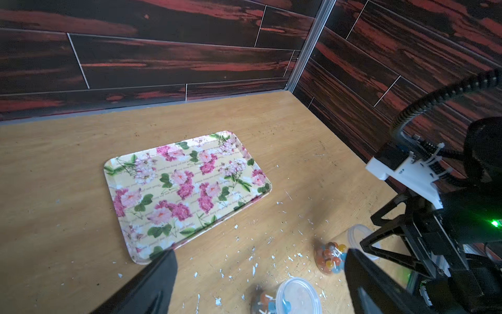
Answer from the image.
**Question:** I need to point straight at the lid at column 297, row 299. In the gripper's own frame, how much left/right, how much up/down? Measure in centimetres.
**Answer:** The alignment correction needed for the lid at column 297, row 299 in the gripper's own frame is 4.9 cm to the right and 15.3 cm down.

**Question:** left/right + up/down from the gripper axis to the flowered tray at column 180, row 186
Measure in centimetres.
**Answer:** Shift 15.8 cm to the left and 12.4 cm down.

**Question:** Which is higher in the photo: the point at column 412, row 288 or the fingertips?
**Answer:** The fingertips are higher in the photo.

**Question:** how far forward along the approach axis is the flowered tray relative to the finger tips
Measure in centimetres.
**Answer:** The flowered tray: 23.7 cm.

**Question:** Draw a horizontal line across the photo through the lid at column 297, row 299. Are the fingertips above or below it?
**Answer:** In the photo, the fingertips are above the lid at column 297, row 299.

